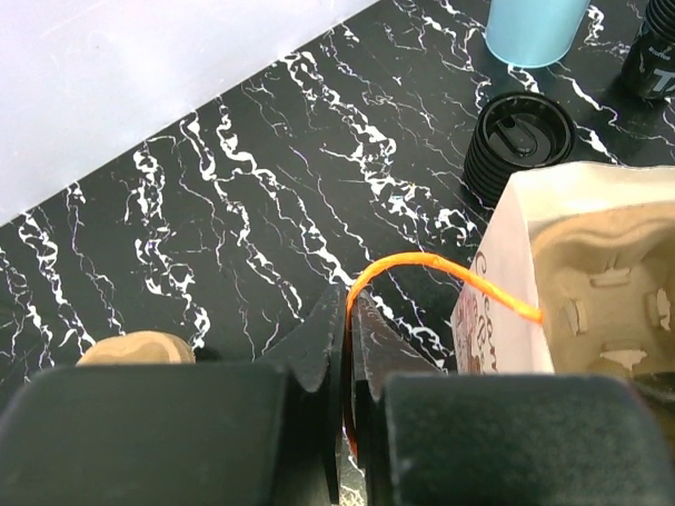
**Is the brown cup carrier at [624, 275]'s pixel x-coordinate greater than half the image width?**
yes

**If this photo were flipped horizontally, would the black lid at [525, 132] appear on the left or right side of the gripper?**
left

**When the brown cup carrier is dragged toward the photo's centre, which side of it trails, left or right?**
right

